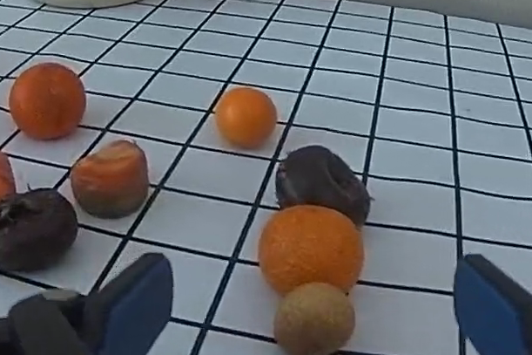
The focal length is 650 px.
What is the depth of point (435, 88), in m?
0.421
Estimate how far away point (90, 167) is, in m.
0.267
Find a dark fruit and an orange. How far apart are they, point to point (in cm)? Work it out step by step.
Dark fruit: pixel (310, 174), depth ≈ 26.6 cm
Orange: pixel (305, 242), depth ≈ 22.8 cm
Difference in the image plane ≈ 2.0 cm
Depth difference = 26.6 − 22.8 = 3.8 cm
Straight-line distance = √(difference in the image plane² + depth difference²) = √(2.0² + 3.8²) = 4.3 cm
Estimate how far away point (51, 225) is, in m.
0.233
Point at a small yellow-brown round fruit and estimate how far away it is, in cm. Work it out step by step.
Pixel: (314, 320)
Edge pixels: (274, 321), (354, 321)
Size in pixels = 354 − 274 = 80 px
Actual size ≈ 2.7 cm
Depth = focal length × actual size / size in pixels = 650 × 2.7 / 80 = 21.9 cm
